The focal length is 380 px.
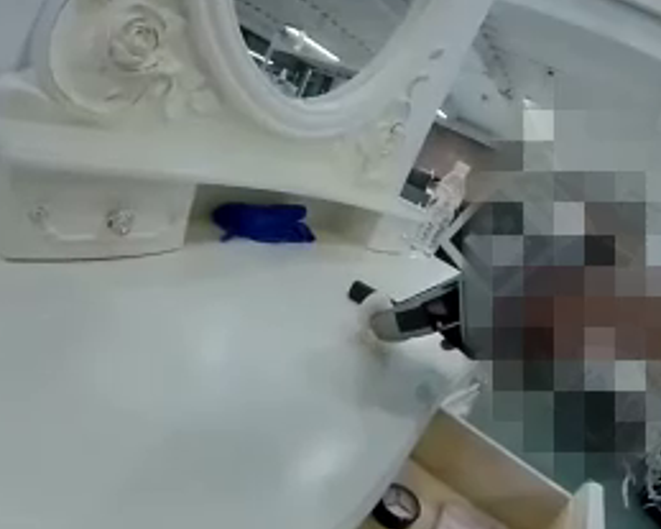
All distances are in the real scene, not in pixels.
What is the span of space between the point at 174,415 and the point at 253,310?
15.7 centimetres

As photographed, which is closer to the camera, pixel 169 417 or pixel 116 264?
pixel 169 417

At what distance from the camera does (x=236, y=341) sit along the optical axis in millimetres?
299

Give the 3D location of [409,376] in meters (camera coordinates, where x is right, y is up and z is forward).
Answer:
(0.072, -0.103, 0.341)

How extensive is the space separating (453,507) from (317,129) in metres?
0.579

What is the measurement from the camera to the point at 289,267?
0.494 m

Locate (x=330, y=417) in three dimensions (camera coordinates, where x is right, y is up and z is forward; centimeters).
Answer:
(-0.2, -10.3, 24.9)

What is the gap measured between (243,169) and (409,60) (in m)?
0.453

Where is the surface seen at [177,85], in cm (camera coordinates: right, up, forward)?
(-17.7, 20.7, 44.0)

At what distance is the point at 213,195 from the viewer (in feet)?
1.763

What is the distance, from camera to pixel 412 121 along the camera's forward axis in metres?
0.828

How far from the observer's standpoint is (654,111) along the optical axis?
9.084 ft

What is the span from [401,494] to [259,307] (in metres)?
0.242

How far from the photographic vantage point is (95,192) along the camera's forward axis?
0.305 meters

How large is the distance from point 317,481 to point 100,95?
1.355ft

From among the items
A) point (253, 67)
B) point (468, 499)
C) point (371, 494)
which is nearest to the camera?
point (371, 494)

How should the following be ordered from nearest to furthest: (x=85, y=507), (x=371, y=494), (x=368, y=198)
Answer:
(x=85, y=507)
(x=371, y=494)
(x=368, y=198)

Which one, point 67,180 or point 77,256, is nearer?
point 67,180

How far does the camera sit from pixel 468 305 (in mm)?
268

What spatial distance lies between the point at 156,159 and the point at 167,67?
127mm

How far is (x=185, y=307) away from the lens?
32.0 centimetres

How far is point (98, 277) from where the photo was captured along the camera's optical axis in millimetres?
313

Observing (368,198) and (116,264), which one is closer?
(116,264)
